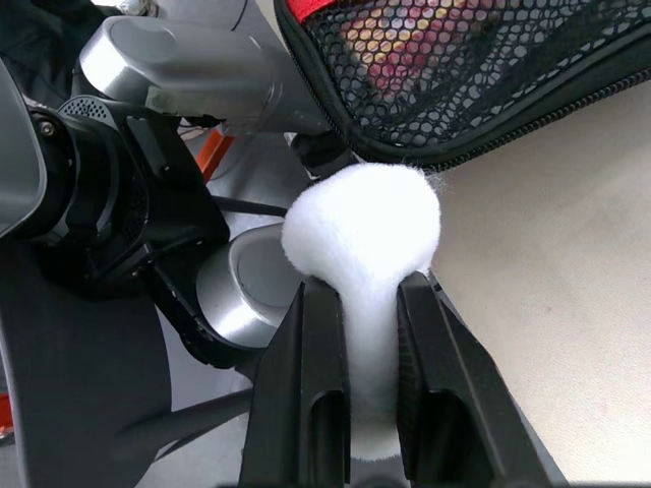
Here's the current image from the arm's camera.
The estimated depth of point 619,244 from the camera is 0.148 m.
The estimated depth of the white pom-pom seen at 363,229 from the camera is 0.078 m.
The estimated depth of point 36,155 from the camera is 0.187 m.
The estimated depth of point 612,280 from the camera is 0.149 m.
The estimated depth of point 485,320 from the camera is 0.161 m.
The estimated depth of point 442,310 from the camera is 0.071 m.
